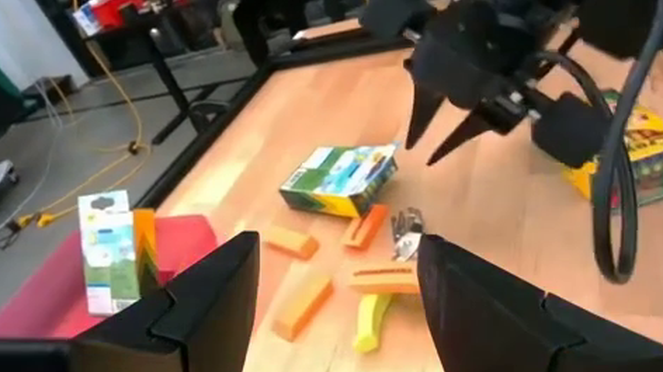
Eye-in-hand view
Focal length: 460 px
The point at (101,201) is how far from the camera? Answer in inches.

Approximately 16.5 in.

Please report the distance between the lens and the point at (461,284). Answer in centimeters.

About 8.5 cm from the camera.

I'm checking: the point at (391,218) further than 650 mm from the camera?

no

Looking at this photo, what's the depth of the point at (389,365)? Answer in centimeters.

Looks like 31.4 cm.

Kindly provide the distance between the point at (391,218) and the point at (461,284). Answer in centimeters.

About 34.1 cm apart.

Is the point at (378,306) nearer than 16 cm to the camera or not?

no

